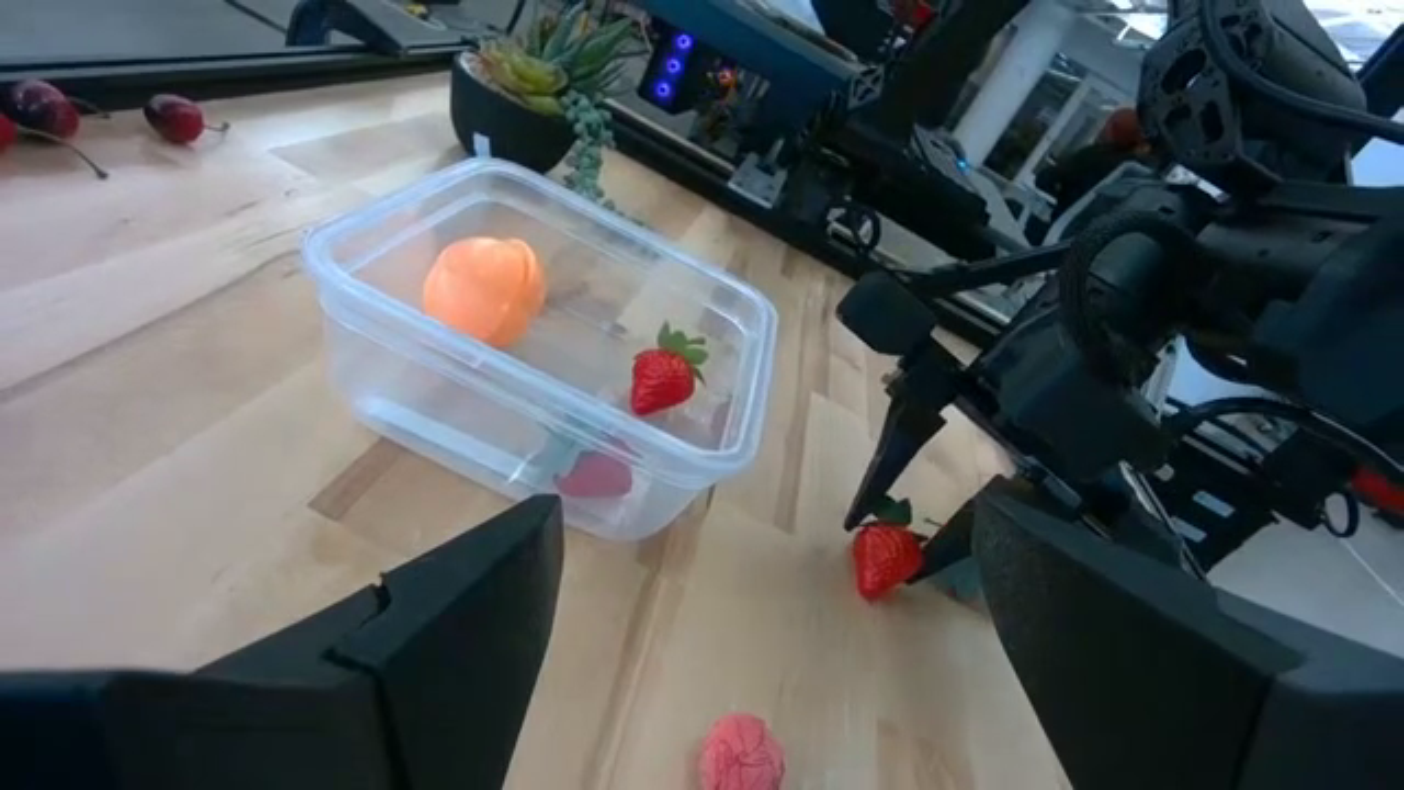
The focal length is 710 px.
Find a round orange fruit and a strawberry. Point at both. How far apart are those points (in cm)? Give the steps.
Round orange fruit: at (483, 288), depth ≈ 31.4 cm
Strawberry: at (663, 376), depth ≈ 33.1 cm
Gap across the image ≈ 8.7 cm
Depth gap = 33.1 - 31.4 = 1.7 cm
Total distance = √(gap across the image² + depth gap²) = √(8.7² + 1.7²) = 8.9 cm
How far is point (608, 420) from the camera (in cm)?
23.0
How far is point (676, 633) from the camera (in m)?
0.26
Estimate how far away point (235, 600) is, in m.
0.20
